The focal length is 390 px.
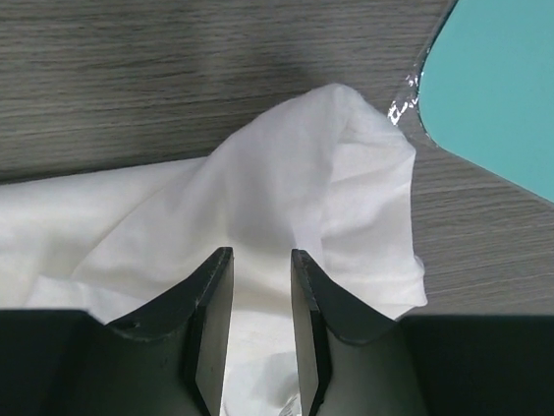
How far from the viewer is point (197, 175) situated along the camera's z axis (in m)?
0.150

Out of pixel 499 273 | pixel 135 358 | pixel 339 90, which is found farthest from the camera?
pixel 499 273

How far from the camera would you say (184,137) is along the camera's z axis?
0.159 m

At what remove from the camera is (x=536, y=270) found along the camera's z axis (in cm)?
23.2

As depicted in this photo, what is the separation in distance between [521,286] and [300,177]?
17.6 centimetres

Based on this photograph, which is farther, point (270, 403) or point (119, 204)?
point (270, 403)

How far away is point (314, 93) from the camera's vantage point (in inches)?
5.45

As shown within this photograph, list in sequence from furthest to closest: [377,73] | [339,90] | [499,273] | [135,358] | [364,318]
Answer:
[499,273] → [377,73] → [339,90] → [364,318] → [135,358]

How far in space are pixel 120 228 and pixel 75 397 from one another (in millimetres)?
130

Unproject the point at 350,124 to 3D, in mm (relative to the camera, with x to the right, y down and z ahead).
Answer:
(28, -32, 146)

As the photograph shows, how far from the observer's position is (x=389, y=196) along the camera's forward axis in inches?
6.88

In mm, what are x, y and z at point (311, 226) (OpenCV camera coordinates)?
(14, 8, 157)

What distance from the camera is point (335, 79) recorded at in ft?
0.529

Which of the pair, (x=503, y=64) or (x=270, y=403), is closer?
(x=503, y=64)

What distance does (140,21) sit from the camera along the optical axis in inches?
5.45

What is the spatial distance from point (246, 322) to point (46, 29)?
139 mm

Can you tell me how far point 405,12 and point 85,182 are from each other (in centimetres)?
14.5

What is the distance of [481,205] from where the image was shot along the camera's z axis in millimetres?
203

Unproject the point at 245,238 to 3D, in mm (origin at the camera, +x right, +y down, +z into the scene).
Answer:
(-13, 12, 156)

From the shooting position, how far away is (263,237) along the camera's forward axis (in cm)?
15.5

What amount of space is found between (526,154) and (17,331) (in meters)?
0.224

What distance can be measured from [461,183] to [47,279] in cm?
19.6

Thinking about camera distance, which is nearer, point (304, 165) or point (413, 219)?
point (304, 165)
